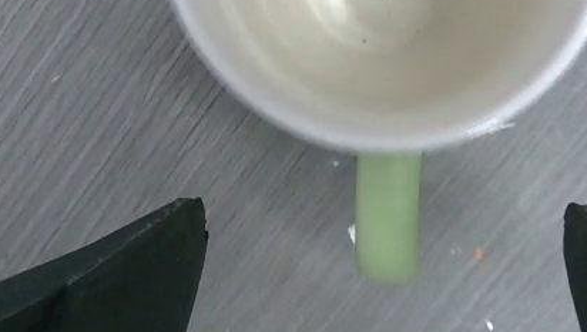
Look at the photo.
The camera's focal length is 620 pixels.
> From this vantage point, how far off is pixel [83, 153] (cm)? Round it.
23 cm
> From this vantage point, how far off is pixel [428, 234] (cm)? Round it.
23 cm
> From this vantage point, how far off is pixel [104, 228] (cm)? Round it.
24 cm
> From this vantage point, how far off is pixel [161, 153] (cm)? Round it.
23 cm
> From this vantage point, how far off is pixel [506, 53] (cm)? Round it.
11 cm
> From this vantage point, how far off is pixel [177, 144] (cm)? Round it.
23 cm
